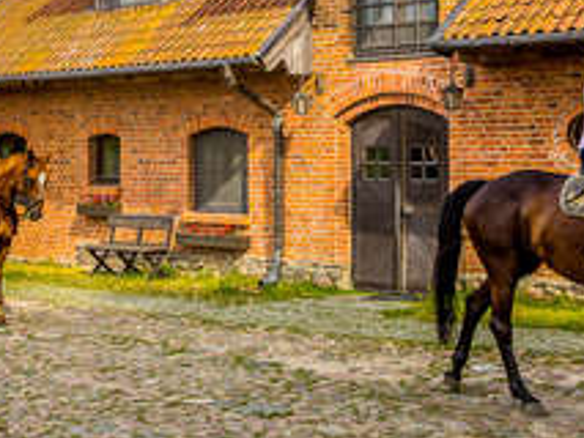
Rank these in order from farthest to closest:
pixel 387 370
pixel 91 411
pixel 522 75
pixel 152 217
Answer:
pixel 152 217 → pixel 522 75 → pixel 387 370 → pixel 91 411

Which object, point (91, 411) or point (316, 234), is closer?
point (91, 411)

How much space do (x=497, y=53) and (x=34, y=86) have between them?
8.56m

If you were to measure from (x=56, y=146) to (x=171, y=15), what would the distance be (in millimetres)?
3103

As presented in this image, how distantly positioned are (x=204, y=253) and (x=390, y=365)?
7278 millimetres

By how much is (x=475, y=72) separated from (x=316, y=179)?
2768 millimetres

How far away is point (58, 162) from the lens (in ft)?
63.8

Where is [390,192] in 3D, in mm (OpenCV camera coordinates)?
(1210, -336, 15705)

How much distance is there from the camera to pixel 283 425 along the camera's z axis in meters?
8.06

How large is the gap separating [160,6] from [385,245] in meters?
5.39

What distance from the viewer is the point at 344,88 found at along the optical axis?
15877 mm

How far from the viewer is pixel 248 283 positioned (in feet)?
54.3

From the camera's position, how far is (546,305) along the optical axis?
553 inches

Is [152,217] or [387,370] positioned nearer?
[387,370]

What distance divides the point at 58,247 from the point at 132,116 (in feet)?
9.15

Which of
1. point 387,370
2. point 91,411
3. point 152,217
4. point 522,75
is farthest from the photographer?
point 152,217

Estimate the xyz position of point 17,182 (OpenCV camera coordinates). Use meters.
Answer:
(-2.87, -0.38, 12.83)

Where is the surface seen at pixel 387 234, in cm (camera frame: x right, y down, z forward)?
(117, 17, 1575)

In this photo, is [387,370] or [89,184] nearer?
[387,370]

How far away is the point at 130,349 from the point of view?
11302mm

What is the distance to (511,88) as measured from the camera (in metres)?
14.1

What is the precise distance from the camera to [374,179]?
15.8m

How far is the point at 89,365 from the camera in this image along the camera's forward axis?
10371 mm
